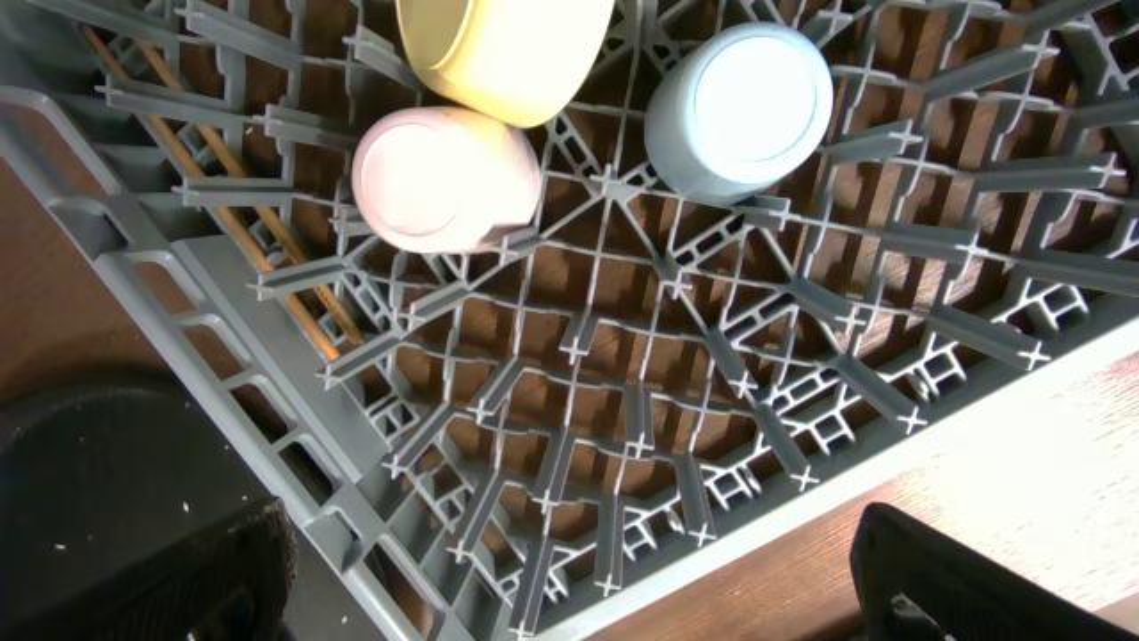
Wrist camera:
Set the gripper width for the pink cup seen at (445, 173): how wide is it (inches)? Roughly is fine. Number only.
2
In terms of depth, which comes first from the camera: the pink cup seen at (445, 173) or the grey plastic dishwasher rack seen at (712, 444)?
pink cup
